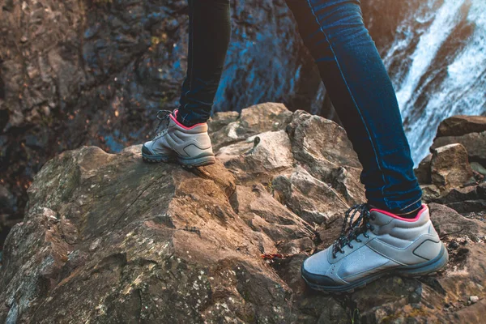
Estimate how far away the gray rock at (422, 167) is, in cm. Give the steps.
Edge pixels: (429, 153), (428, 184)
Actual size ≈ 34.0 cm
Apparent size = sqrt((429 - 428)^2 + (184 - 153)^2) = 31 px
Focal length ≈ 460 px
Depth = focal length * actual size / apparent size = 460 * 34.0 / 31 = 504.5 cm
